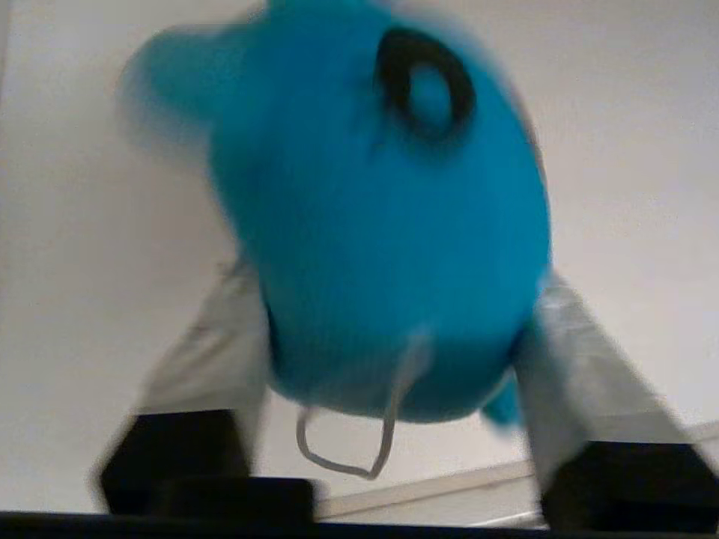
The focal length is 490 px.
the spot at pixel (55, 485) vs the spot at pixel (710, 382) nearer: The spot at pixel (55, 485)
line length the spot at pixel (55, 485) to the spot at pixel (671, 302): 36.2 cm
the spot at pixel (58, 477) depth (from camera): 21.5 cm
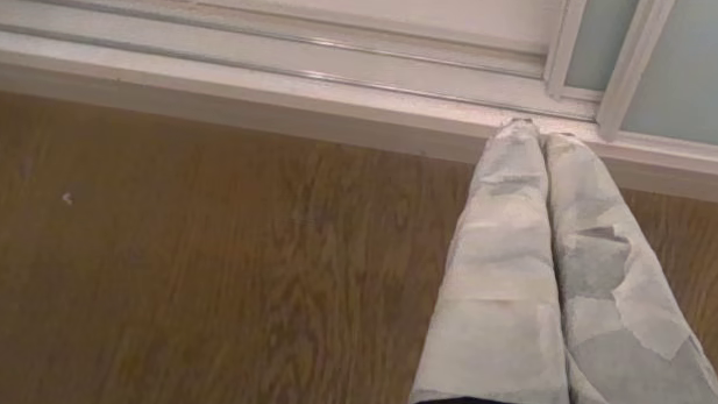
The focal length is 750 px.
the spot at pixel (684, 50) vs the ribbed floor track at (185, 48) nearer: The spot at pixel (684, 50)
line length the spot at pixel (317, 275) to the ribbed floor track at (185, 48): 25.1 cm
the spot at pixel (288, 392) depth (from camera): 67.4 cm
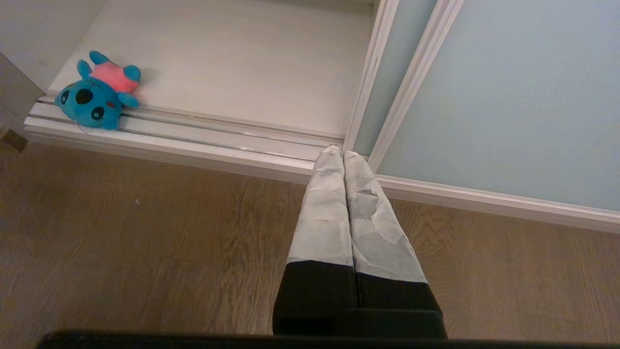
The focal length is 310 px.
the teal plush at (97, 94) vs the spot at pixel (586, 104) nearer: The spot at pixel (586, 104)
line length the teal plush at (97, 94) to the spot at pixel (527, 253): 99.3 cm
the spot at pixel (426, 235) depth (from camera): 69.7 cm
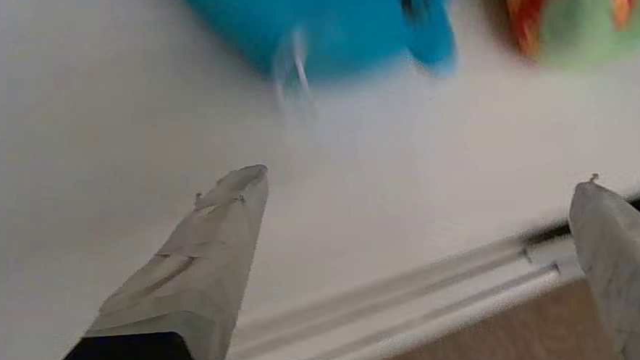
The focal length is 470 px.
the spot at pixel (611, 14) vs the spot at pixel (50, 306) nearer: The spot at pixel (50, 306)
line length the spot at pixel (559, 201) to the teal toy at (319, 5): 17.9 cm
the spot at pixel (84, 137) depth (from camera): 21.1 cm
